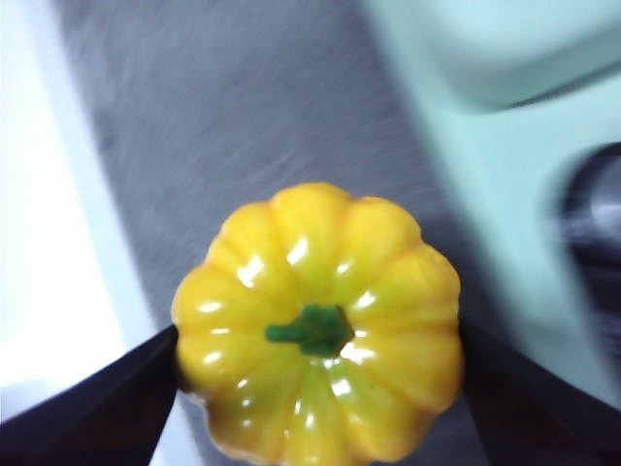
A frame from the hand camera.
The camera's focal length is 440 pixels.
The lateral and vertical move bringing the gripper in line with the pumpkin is 0.1 centimeters to the left and 1.8 centimeters up.
